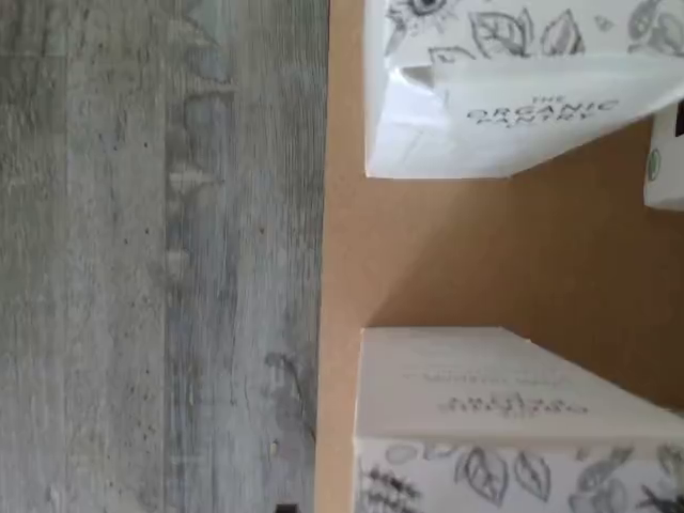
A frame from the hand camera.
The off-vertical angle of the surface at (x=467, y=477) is 83°.
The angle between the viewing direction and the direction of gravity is 3°.
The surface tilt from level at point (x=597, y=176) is 0°.
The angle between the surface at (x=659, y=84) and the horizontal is 83°.
